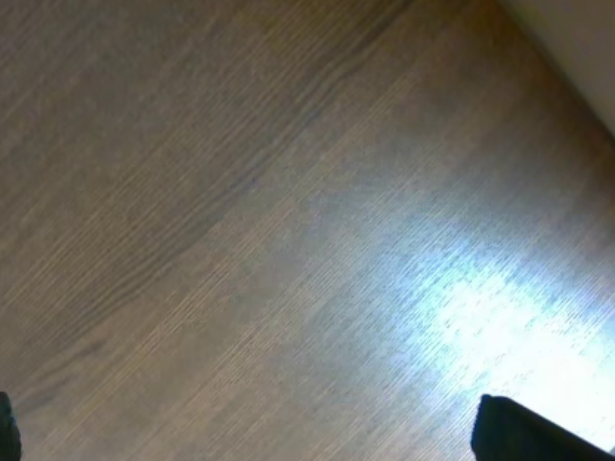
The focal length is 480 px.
**Question:** How much larger is the depth of the surface at x=376, y=309 than that of the surface at x=19, y=253?
**Answer:** About 6.6cm

